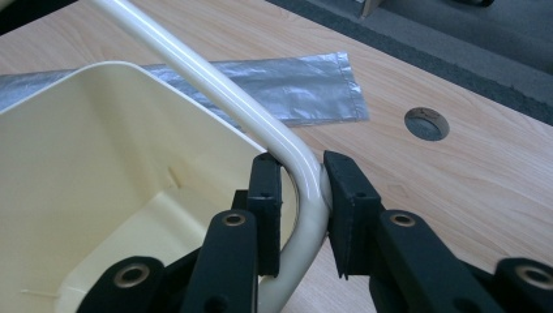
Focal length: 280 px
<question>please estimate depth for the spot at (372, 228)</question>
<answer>75 mm</answer>
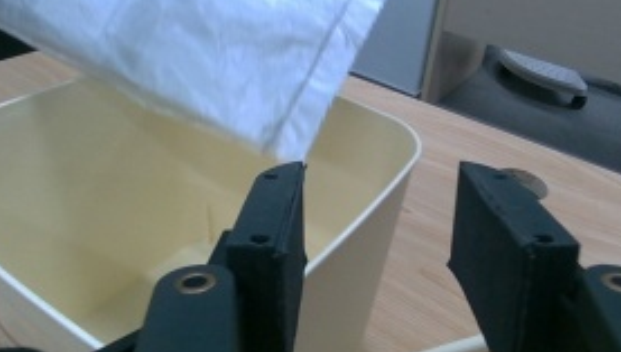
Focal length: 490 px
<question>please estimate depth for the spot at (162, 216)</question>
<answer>315 mm</answer>
